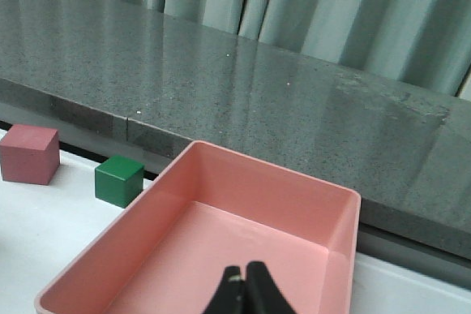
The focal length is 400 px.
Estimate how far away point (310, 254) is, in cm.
55.7
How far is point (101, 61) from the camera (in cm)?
74.5
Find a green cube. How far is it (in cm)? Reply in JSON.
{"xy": [119, 176], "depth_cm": 54.5}
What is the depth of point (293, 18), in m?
1.085
